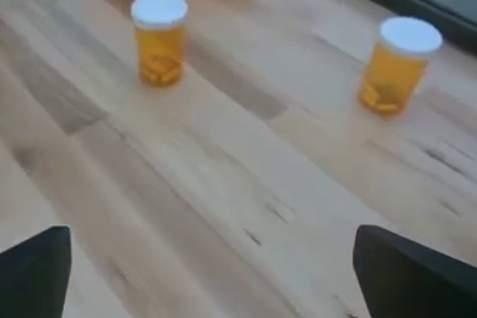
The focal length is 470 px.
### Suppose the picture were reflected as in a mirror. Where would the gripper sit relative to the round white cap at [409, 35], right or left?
right

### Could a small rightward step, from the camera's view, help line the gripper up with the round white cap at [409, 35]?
yes

